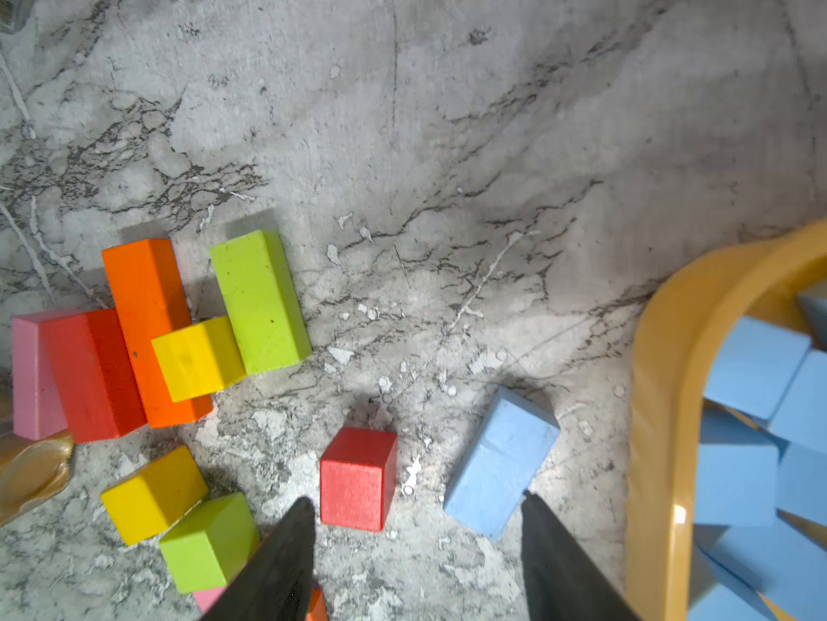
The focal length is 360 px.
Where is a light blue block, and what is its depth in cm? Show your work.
Location: (774, 557)
Edge pixels: (768, 599), (811, 539)
Span in the image = √((811 − 768)² + (599 − 539)²) = 74 px
Actual span ≈ 2.8 cm
Distance = focal length × actual span ÷ span in the image = 360 × 2.8 ÷ 74 = 13.6 cm
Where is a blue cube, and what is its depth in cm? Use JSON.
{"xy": [763, 351], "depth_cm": 12.2}
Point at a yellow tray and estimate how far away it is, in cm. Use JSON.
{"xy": [748, 279], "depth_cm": 9.1}
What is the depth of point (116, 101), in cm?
18.7
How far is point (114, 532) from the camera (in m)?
0.230
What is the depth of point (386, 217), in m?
0.171
